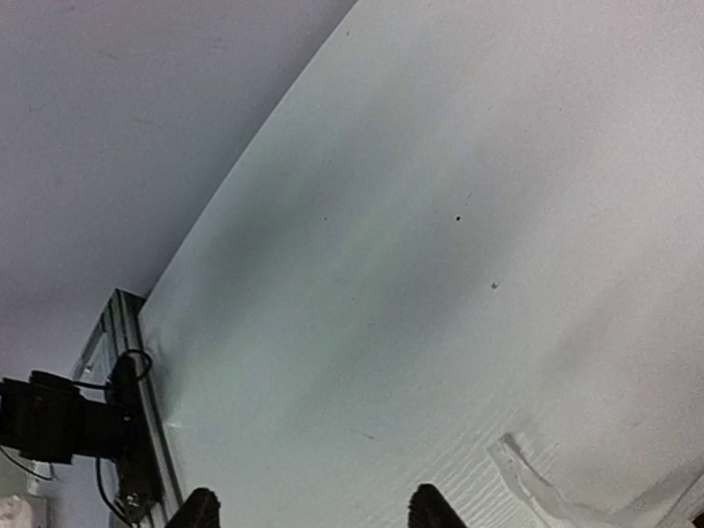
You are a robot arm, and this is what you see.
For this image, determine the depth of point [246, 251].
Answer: It's 43.3cm away.
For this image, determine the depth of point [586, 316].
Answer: It's 21.4cm away.
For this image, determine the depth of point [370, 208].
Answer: It's 34.0cm away.
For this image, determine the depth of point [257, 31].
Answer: It's 44.5cm away.
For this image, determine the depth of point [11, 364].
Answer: It's 54.4cm away.
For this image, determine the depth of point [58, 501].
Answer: It's 57.0cm away.
